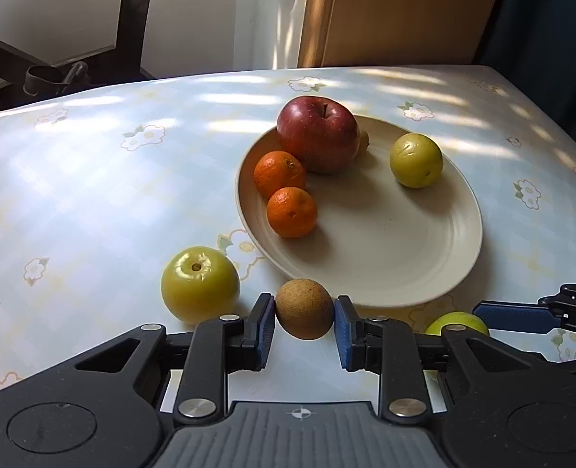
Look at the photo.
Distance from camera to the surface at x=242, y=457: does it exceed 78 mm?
no

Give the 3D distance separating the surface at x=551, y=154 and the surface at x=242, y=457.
~510 mm

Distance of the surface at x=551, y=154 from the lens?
~378 mm

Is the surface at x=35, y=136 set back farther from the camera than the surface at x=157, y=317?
yes

